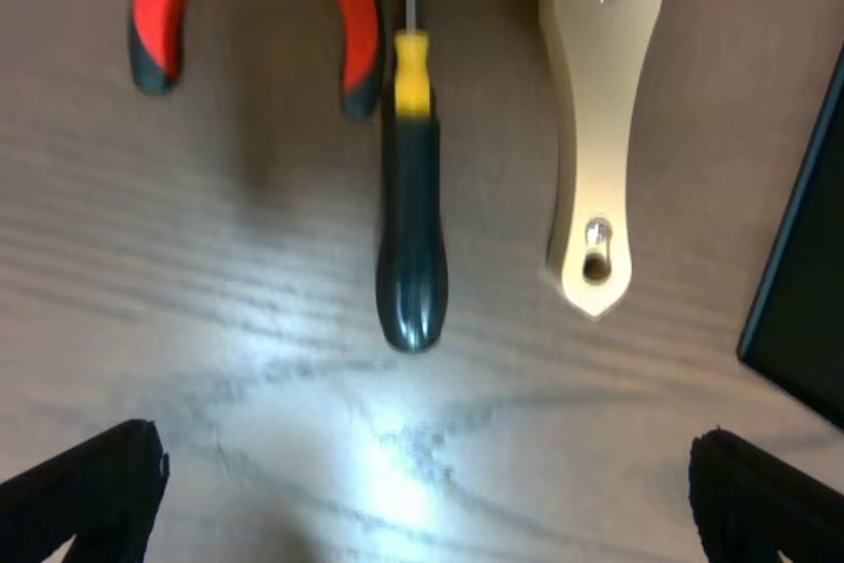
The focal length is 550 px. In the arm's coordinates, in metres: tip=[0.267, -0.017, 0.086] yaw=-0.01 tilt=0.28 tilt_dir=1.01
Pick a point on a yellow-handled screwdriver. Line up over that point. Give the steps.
Yellow-handled screwdriver: pixel (413, 264)
Where the gripper would land: (391, 315)
Offset right in the image ~ 0.007 m
Offset up in the image ~ 0.016 m
Image right, in the arm's axes = (cos(yaw), sin(yaw)) = (cos(-0.01), sin(-0.01)) = (1.000, -0.010)
Image up, in the arm's axes = (-sin(yaw), cos(yaw)) = (0.010, 1.000)
Move = offset right * image right + offset up * image up = 0.007 * (1.000, -0.010) + 0.016 * (0.010, 1.000) = (0.007, 0.016) m
Target = tip + move = (0.267, -0.017) + (0.007, 0.016) = (0.274, -0.001) m
Distance to move = sqrt(0.007**2 + 0.016**2) = 0.017 m
Already lined up (within 0.02 m)? 0.017 < 0.02, so yes
